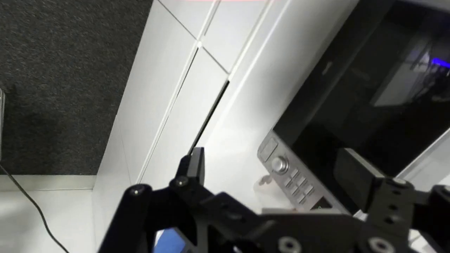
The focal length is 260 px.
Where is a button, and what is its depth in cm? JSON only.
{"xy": [310, 186], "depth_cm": 48.3}
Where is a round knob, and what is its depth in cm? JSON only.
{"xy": [278, 162], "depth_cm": 54.2}
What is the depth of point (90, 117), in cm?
145.2
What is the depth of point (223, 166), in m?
0.615
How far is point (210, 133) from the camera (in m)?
0.538
